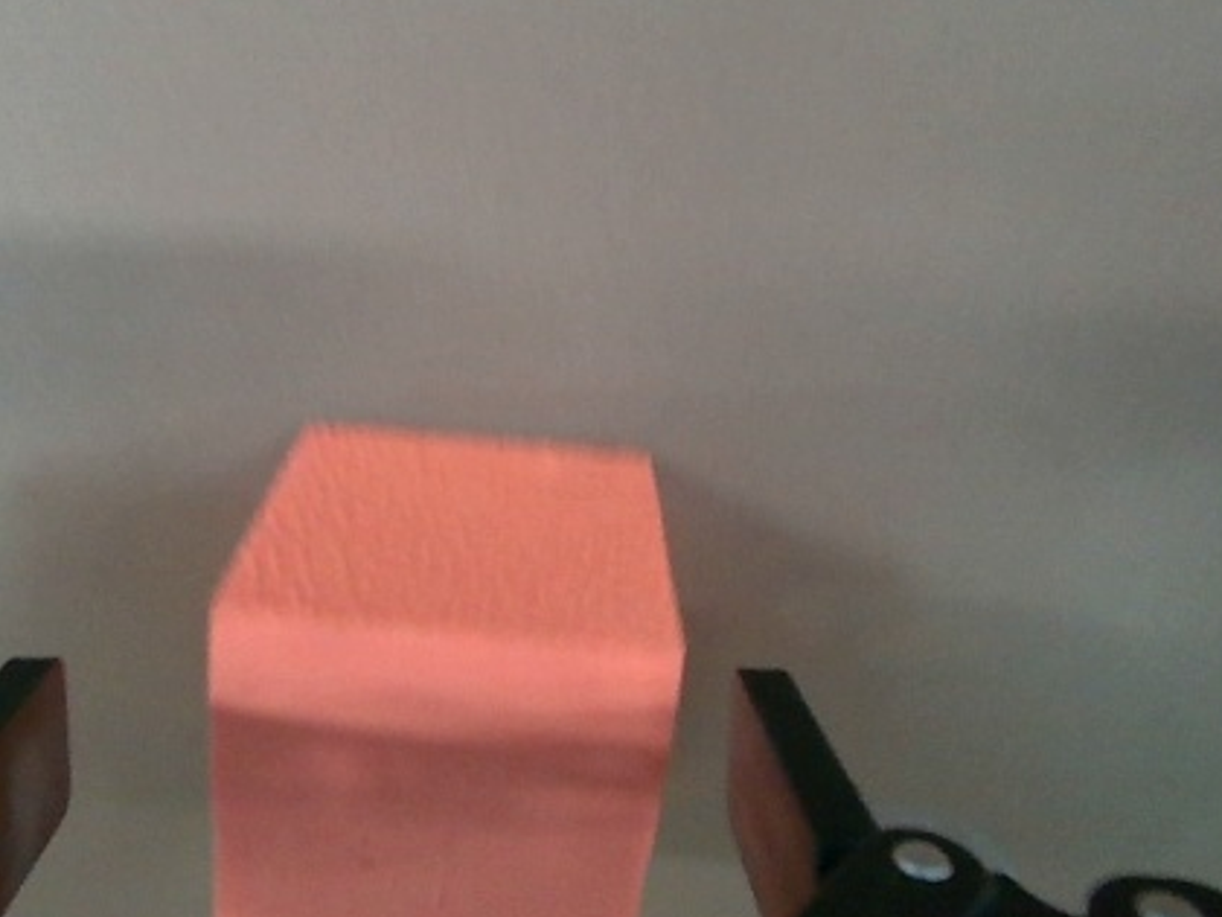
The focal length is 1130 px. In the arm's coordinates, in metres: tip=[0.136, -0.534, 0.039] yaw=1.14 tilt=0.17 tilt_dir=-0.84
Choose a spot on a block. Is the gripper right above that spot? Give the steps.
Block: at (446, 627)
Where the gripper would land: (400, 724)
Offset right in the picture ≈ 0.008 m
Offset up in the picture ≈ 0.027 m
Picture right, in the arm's axes = (cos(yaw), sin(yaw)) = (cos(1.14), sin(1.14)) = (0.418, 0.909)
Picture up, in the arm's axes = (-sin(yaw), cos(yaw)) = (-0.909, 0.418)
Move = offset right × picture right + offset up × picture up = 0.008 × (0.418, 0.909) + 0.027 × (-0.909, 0.418) = (-0.021, 0.019) m
New position = tip + move = (0.136, -0.534) + (-0.021, 0.019) = (0.115, -0.515) m
Length of the move = √((-0.021)² + 0.019²) = 0.028 m
Lined up (within 0.02 m)? 0.028 ≥ 0.02, so no
